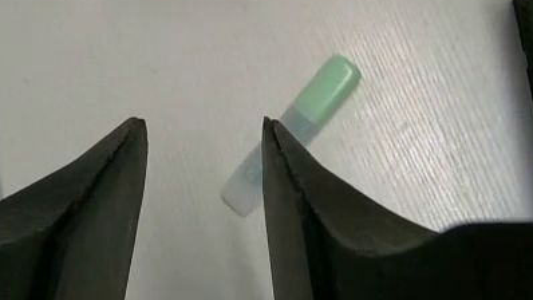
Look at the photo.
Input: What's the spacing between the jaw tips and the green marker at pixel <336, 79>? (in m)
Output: 0.204 metres
